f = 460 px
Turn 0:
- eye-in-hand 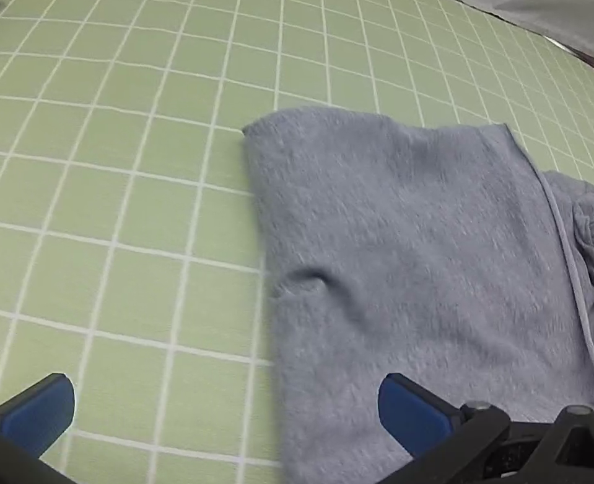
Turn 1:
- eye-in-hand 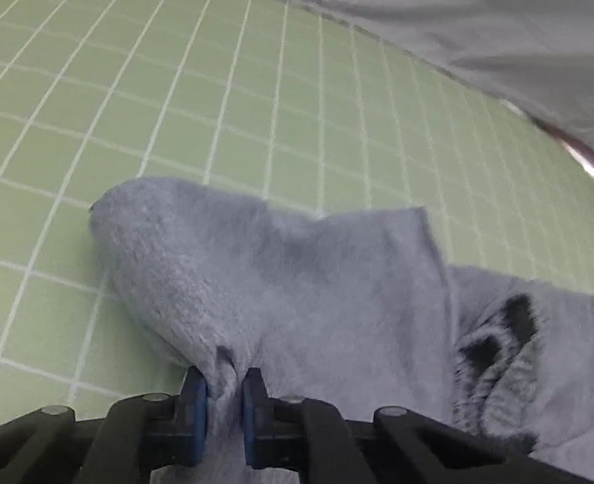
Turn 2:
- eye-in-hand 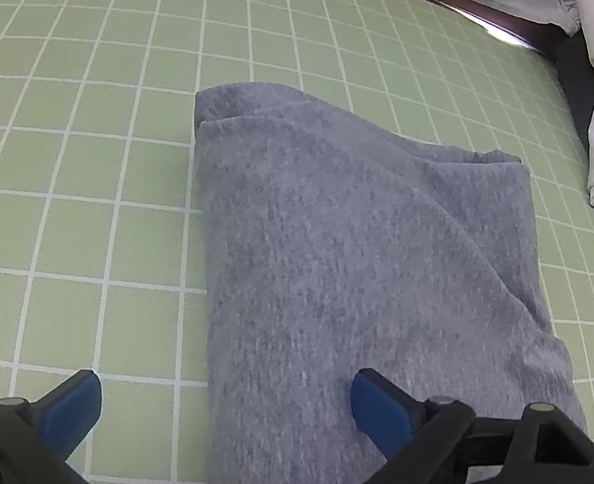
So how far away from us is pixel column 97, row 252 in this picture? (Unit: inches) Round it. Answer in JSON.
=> {"result_in": 9}
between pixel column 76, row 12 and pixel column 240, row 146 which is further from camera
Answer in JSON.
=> {"result": "pixel column 76, row 12"}
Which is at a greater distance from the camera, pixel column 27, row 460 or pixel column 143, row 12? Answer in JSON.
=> {"result": "pixel column 143, row 12"}
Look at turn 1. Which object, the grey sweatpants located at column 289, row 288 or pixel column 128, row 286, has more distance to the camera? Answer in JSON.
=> {"result": "grey sweatpants located at column 289, row 288"}
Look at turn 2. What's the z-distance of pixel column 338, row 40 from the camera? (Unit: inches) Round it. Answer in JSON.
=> {"result_in": 15}
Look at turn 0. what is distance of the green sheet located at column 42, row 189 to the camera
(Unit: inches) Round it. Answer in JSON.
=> {"result_in": 9}
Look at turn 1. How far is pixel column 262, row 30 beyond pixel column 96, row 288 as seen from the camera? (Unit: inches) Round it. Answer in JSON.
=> {"result_in": 7}
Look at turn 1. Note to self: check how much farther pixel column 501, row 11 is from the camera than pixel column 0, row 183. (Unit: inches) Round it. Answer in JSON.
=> {"result_in": 11}
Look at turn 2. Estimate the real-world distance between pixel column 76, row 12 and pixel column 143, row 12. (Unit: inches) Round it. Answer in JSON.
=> {"result_in": 2}
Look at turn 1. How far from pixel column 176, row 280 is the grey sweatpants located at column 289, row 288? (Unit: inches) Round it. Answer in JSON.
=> {"result_in": 3}
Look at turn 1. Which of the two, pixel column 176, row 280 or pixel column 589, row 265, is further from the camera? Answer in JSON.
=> {"result": "pixel column 589, row 265"}
